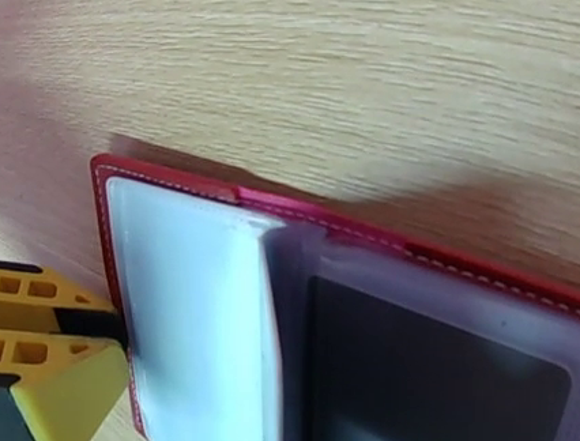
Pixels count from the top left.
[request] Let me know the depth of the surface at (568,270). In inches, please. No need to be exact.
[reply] Around 3 inches.
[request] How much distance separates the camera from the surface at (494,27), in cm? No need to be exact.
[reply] Maybe 8 centimeters.
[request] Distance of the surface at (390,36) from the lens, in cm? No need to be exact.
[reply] That's 10 centimeters.
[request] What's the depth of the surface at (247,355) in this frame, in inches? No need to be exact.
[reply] Roughly 5 inches.
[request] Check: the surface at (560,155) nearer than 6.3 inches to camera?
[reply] yes
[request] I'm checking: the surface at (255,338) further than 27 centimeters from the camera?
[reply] no
